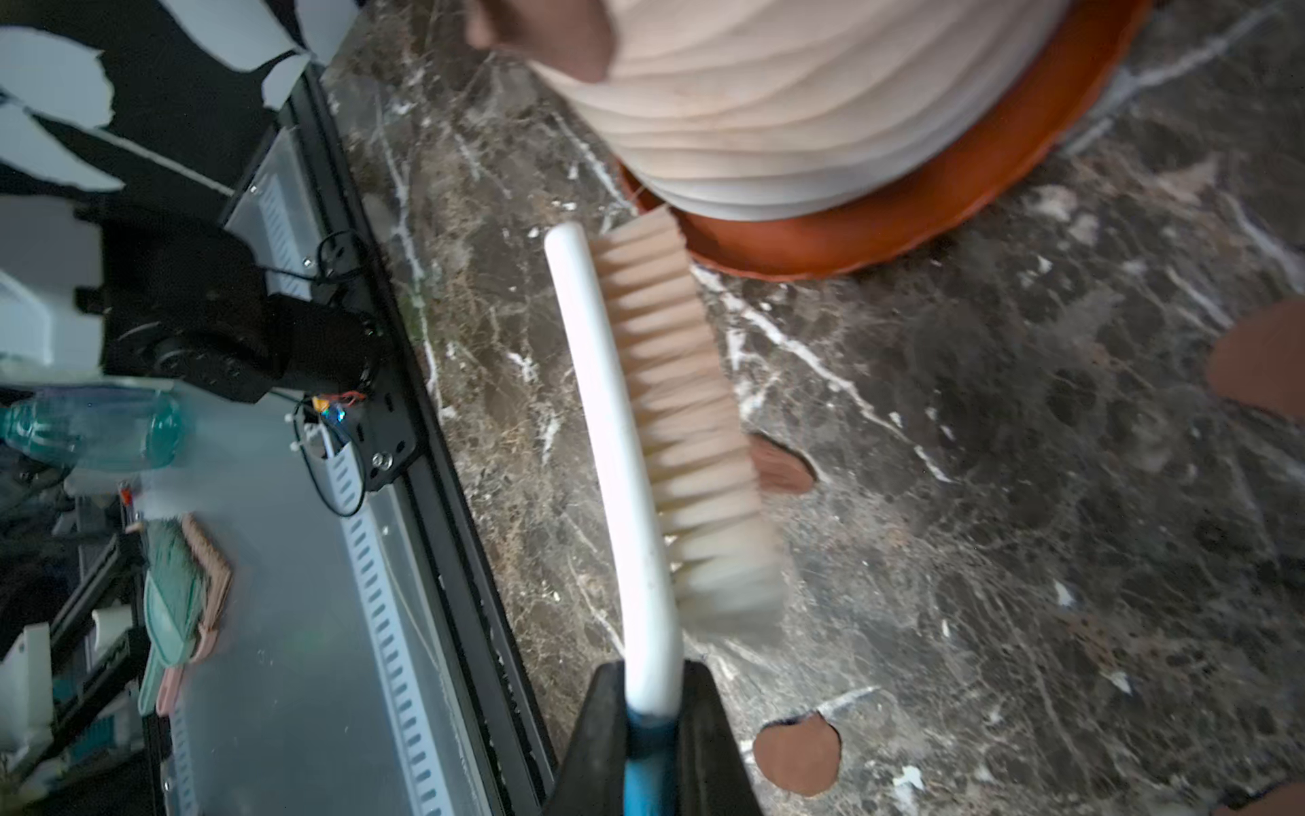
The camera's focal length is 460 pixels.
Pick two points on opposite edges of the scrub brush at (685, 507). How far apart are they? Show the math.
Physical span ≈ 2.9 cm
Edge pixels: (606, 519), (759, 497)
Span in pixels = √((759 − 606)² + (519 − 497)²) = 155 px
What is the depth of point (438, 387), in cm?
33.4
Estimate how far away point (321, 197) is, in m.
0.43
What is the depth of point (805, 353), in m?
0.21
